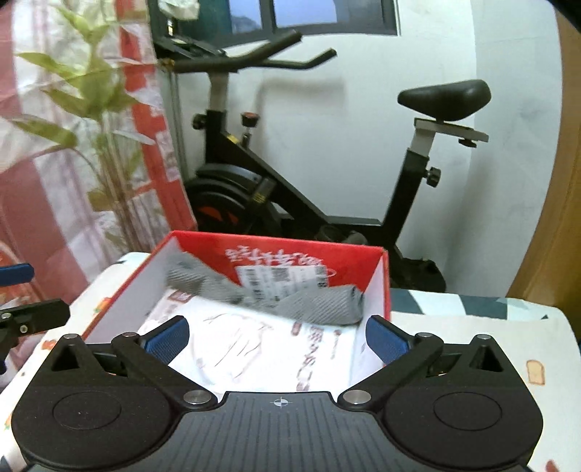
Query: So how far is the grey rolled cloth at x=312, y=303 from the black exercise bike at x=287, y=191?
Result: 0.54 m
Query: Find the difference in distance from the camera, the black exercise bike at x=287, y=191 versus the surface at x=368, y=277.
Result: 0.47 m
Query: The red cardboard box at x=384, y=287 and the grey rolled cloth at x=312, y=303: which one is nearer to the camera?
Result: the red cardboard box
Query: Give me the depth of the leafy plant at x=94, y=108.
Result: 0.43 m
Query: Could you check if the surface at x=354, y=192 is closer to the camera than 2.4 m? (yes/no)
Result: yes
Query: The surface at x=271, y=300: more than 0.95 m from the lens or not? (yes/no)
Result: no
